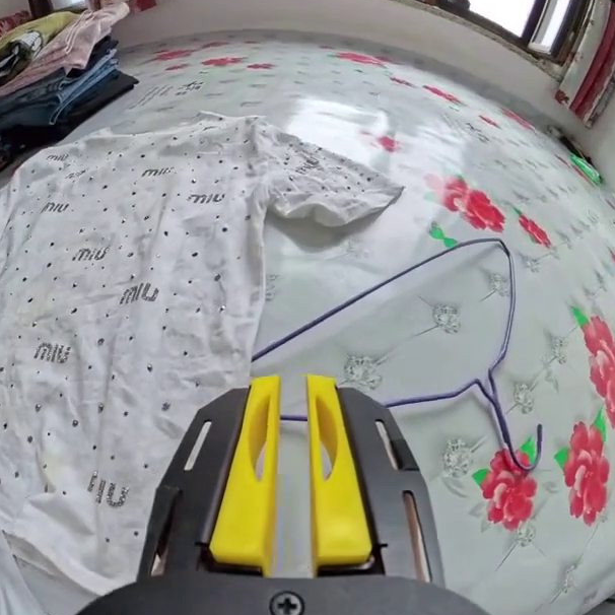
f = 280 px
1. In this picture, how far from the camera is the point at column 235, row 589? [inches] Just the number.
1.3
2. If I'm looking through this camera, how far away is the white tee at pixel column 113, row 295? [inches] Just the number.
9.5
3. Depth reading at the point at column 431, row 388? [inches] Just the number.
9.3
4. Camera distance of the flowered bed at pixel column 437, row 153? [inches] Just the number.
19.8
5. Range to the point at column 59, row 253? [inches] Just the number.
10.6
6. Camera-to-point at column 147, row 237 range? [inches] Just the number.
11.0
